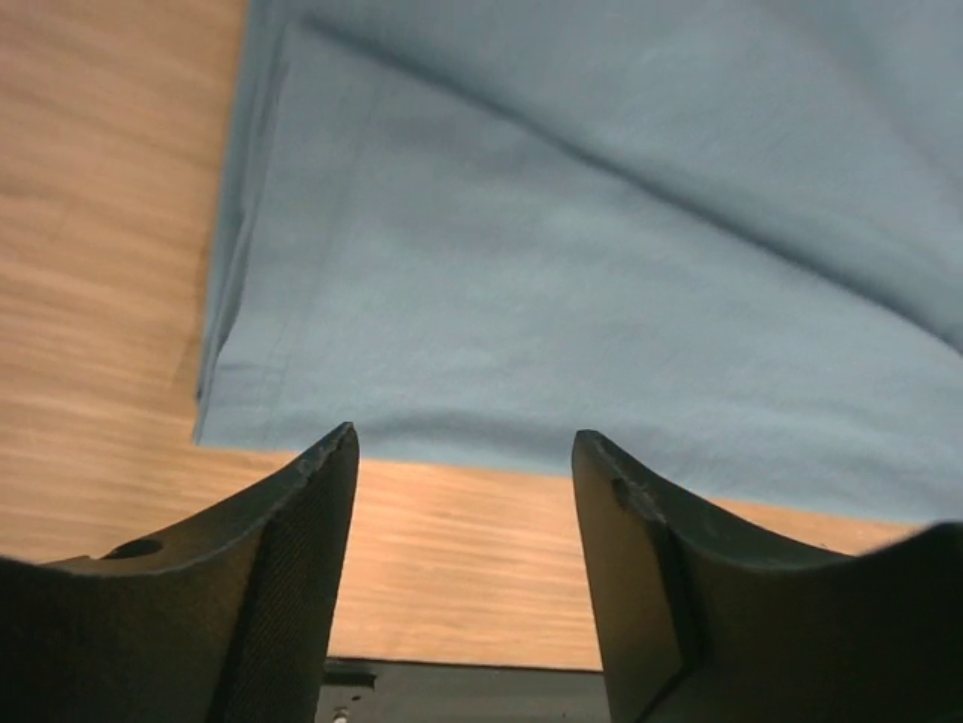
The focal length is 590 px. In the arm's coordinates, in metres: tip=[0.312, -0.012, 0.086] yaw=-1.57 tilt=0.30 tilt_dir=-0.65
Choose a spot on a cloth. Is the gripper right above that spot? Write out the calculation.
Cloth: pixel (516, 225)
Where the gripper would land: (430, 290)
Offset right in the image ≈ 0.030 m
Offset up in the image ≈ 0.022 m
Image right, in the arm's axes = (cos(yaw), sin(yaw)) = (cos(-1.57), sin(-1.57)) = (0.001, -1.000)
Image up, in the arm's axes = (-sin(yaw), cos(yaw)) = (1.000, 0.001)
Move = offset right × image right + offset up × image up = 0.030 × (0.001, -1.000) + 0.022 × (1.000, 0.001) = (0.022, -0.030) m
Target = tip + move = (0.312, -0.012) + (0.022, -0.030) = (0.334, -0.042) m
Length of the move = √(0.022² + (-0.030)²) = 0.037 m
Lined up (within 0.02 m)? 0.037 ≥ 0.02, so no
